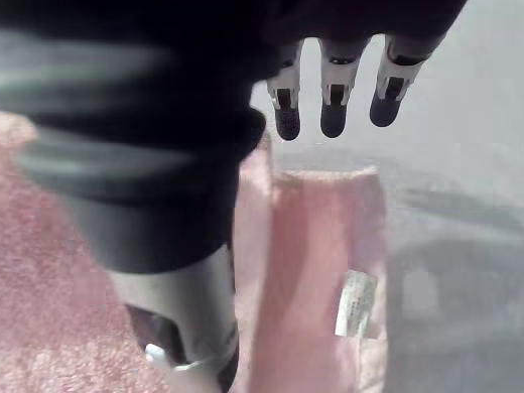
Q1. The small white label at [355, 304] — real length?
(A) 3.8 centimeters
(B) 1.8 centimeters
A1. A

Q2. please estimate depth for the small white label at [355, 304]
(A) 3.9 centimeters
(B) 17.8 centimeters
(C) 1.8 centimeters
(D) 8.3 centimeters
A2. B

